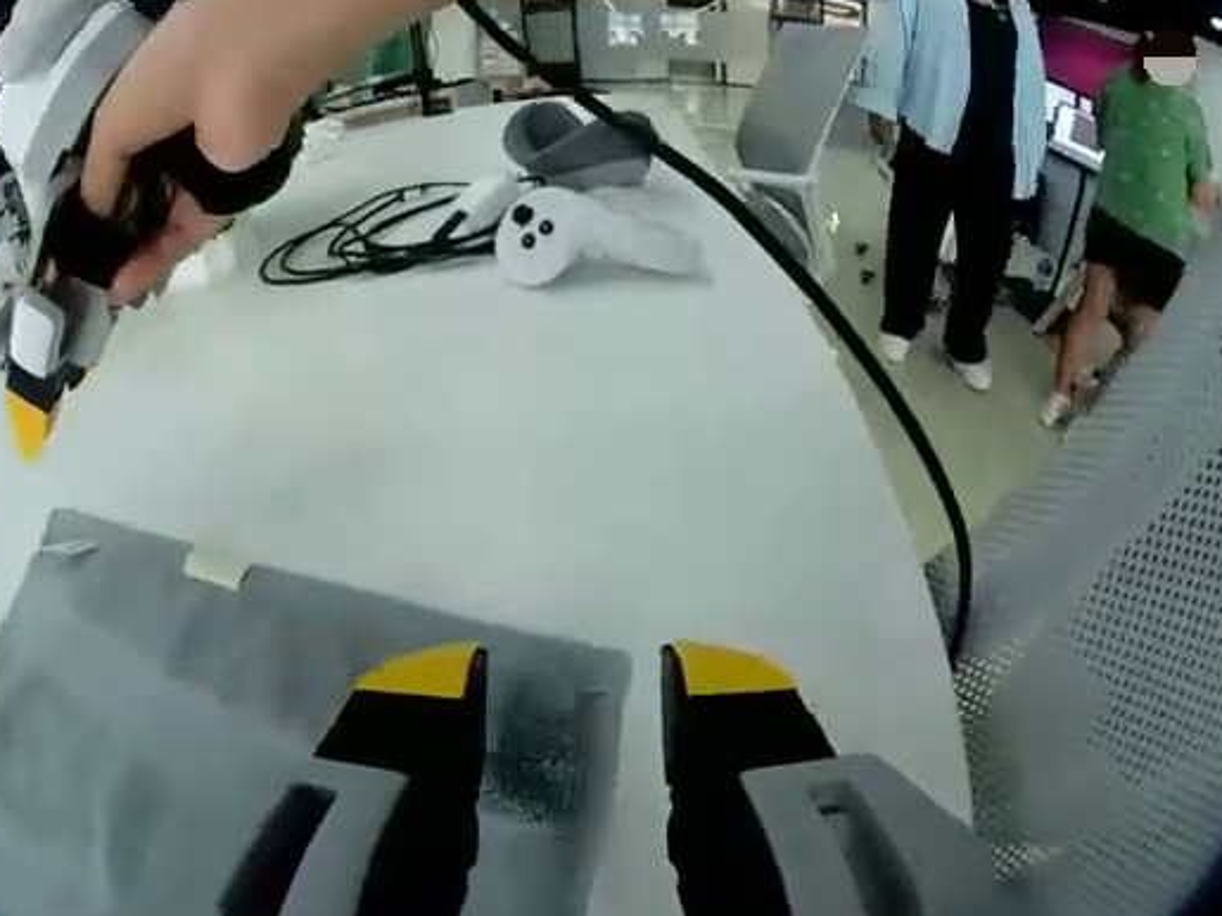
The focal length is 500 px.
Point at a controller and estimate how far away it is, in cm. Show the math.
Pixel: (556, 226)
Edge pixels: (497, 240), (668, 227)
Size in the image = sqrt((668 - 497)^2 + (240 - 227)^2) = 171 px
True size ≈ 11.2 cm
Distance = focal length * true size / size in the image = 500 * 11.2 / 171 = 32.7 cm
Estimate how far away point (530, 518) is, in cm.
18.1
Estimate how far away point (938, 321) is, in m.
1.851
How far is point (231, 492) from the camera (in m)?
0.192
